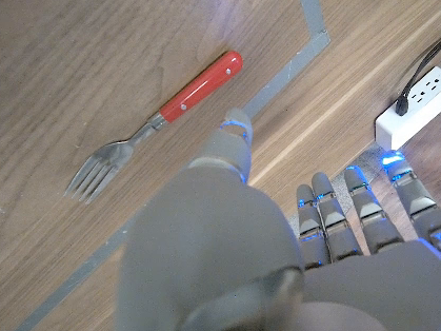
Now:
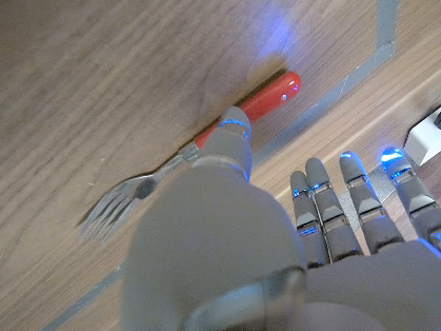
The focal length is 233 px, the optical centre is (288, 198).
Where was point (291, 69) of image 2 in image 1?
[234, 50]
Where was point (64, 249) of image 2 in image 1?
[57, 212]
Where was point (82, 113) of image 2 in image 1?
[66, 79]
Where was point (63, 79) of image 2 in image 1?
[51, 50]
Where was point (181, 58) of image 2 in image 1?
[139, 38]
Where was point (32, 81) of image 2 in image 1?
[28, 51]
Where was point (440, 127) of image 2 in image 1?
[400, 113]
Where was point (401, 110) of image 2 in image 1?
[359, 97]
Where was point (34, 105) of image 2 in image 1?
[30, 70]
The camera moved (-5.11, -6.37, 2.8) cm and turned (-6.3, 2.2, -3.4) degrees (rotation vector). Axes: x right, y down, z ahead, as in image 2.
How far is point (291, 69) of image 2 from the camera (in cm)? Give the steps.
In image 1: (234, 50)
Lens distortion: small, but non-square pixels can throw off triangulation
Depth ≈ 17.1 cm
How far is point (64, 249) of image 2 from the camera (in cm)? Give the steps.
In image 1: (57, 212)
Lens distortion: small
Without the rotation = (57, 212) rotated by (6.3, -2.2, 3.4) degrees = (38, 172)
Shift in y = 172 − 249 = -77 px
Pixels from centre = 172 − 198 = -26 px
Depth = (focal length × move down − pixels from centre × move ahead) ÷ shift = (233 × (-6.37) − (-26) × 2.8) ÷ (-77) = (-1484.21 − (-72.8)) ÷ (-77) = -1411.41 ÷ (-77) = 18.3 cm
